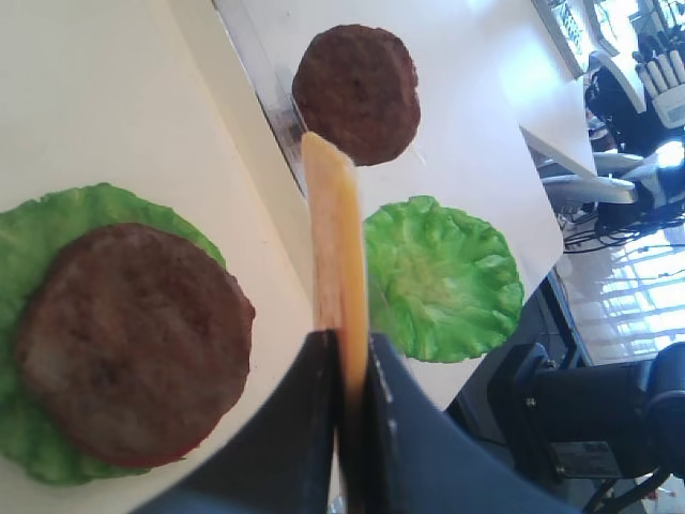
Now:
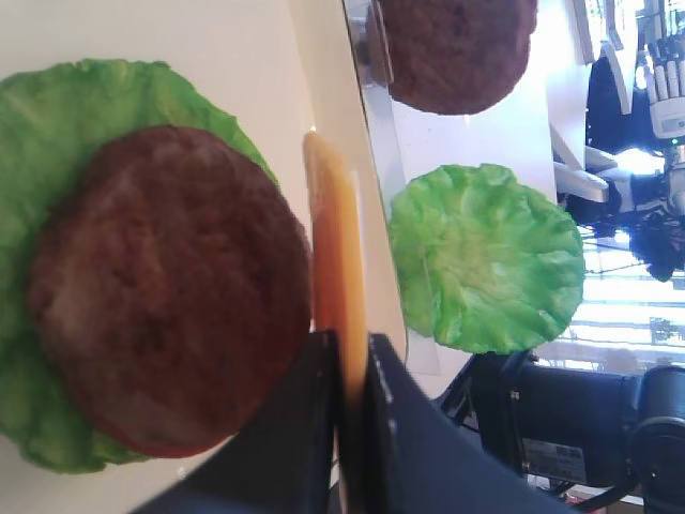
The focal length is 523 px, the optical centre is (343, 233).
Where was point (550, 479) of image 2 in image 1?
[591, 479]
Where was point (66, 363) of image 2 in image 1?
[46, 399]
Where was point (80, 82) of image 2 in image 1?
[42, 209]
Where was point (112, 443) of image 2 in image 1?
[98, 462]
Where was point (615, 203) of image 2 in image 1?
[648, 201]
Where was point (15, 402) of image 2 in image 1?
[21, 435]
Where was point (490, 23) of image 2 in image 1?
[380, 87]
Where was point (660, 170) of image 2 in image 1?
[683, 159]
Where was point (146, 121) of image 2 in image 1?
[97, 225]
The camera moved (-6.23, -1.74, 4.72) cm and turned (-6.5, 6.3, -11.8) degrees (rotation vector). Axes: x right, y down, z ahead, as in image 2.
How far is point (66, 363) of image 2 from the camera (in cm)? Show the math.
Match in image 1: (46, 399)
Lens distortion: small
Corrected for the turn = (46, 399) rotated by (6.5, -6.3, 11.8) degrees = (-51, 273)
Disparity in x = -51 − 66 = -117 px
Pixels from centre = -51 − 343 = -394 px
Depth = (focal length × move right − pixels from centre × move ahead) ÷ disparity = (523 × (-6.23) − (-394) × 4.72) ÷ (-117) = (-3258.29 − (-1859.68)) ÷ (-117) = -1398.61 ÷ (-117) = 12.0 cm
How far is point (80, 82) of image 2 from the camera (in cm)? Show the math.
Match in image 1: (42, 209)
Lens distortion: small
Corrected for the turn = (42, 209) rotated by (6.5, -6.3, 11.8) degrees = (-28, 72)
Disparity in x = -28 − 80 = -108 px
Pixels from centre = -28 − 343 = -371 px
Depth = (focal length × move right − pixels from centre × move ahead) ÷ disparity = (523 × (-6.23) − (-371) × 4.72) ÷ (-108) = (-3258.29 − (-1751.12)) ÷ (-108) = -1507.17 ÷ (-108) = 14.0 cm
